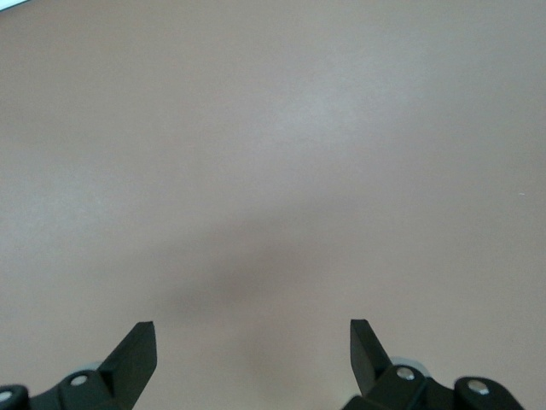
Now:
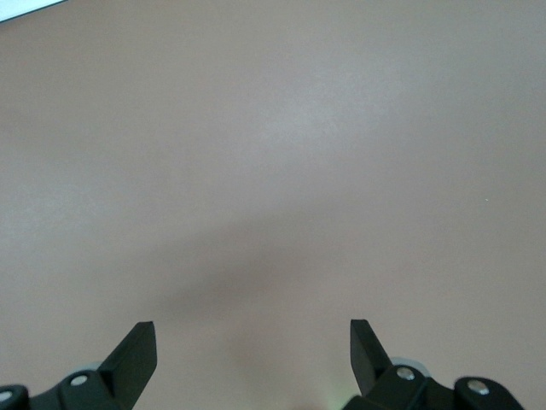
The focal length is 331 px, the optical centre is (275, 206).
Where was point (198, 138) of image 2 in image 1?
[207, 131]
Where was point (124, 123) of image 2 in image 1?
[129, 116]
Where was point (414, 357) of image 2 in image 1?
[440, 364]
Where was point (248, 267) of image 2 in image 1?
[262, 268]
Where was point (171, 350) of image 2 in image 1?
[181, 355]
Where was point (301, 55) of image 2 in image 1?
[317, 39]
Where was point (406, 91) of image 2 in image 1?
[432, 77]
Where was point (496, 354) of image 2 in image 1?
[531, 362]
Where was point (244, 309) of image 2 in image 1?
[257, 312]
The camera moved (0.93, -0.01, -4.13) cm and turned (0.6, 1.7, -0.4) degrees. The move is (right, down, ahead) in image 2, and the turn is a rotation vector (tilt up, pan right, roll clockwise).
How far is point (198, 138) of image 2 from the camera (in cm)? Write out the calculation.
Match in image 1: (207, 131)
Lens distortion: small
Corrected for the turn = (207, 131) rotated by (-0.6, -1.7, 0.4) degrees = (197, 134)
Parallax in y = 134 - 138 = -4 px, too small to triangulate
Estimated depth ≈ 62.8 cm
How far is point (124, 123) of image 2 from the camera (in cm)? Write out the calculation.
Match in image 1: (129, 116)
Lens distortion: small
Corrected for the turn = (129, 116) rotated by (-0.6, -1.7, 0.4) degrees = (118, 117)
Parallax in x = 118 - 124 = -6 px, too small to triangulate
Estimated depth ≈ 62.8 cm
